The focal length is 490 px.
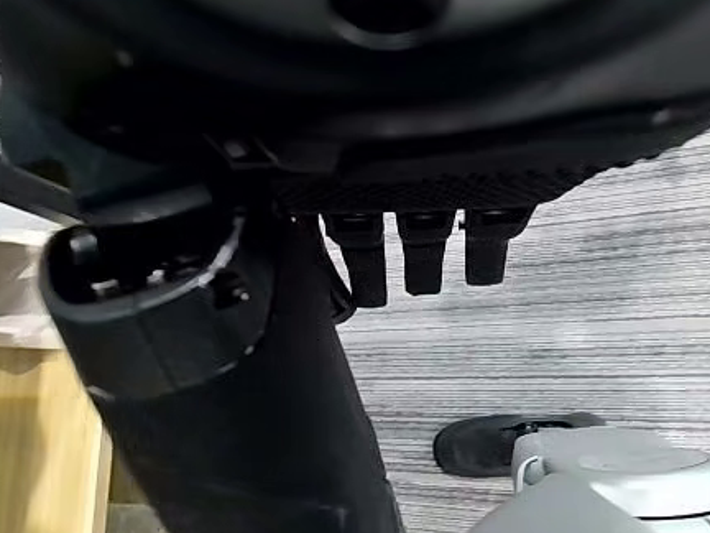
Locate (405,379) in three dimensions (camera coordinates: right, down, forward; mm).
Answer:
(64, 142, 614)

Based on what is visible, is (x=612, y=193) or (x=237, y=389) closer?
(x=237, y=389)

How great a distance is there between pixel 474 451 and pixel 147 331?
0.563m

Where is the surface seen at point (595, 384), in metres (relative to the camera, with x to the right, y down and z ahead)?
(0.273, 0.132, 0.542)

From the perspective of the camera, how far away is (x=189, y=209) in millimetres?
66

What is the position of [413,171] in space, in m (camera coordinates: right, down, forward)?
(0.007, -0.012, 0.065)

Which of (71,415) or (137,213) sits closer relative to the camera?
(137,213)

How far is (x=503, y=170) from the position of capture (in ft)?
0.217

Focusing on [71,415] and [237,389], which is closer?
[237,389]

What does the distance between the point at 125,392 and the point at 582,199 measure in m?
0.623

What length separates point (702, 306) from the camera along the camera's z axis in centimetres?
53.2

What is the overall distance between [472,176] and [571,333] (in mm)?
557

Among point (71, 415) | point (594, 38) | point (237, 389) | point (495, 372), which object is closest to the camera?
point (594, 38)

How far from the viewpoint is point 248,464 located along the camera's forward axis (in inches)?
2.96

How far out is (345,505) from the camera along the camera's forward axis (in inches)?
3.31

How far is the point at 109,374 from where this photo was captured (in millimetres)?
67

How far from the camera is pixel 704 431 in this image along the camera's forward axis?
0.500m

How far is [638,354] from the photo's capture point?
53.8cm

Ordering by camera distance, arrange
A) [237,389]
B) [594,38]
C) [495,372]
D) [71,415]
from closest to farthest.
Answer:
[594,38] → [237,389] → [71,415] → [495,372]

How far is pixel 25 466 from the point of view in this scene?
0.422 meters

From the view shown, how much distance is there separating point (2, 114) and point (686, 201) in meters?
0.655

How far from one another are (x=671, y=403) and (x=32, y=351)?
0.640m

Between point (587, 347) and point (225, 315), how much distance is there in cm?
57.2
